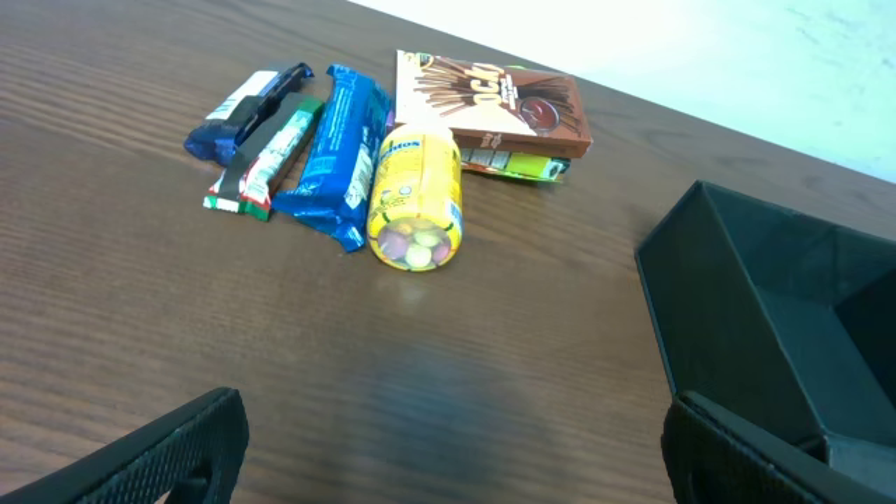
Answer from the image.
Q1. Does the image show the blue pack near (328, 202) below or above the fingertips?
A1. Above

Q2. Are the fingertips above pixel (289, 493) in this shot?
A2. Yes

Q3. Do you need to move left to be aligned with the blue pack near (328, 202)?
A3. Yes

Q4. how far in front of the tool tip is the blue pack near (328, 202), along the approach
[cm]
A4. 17.6

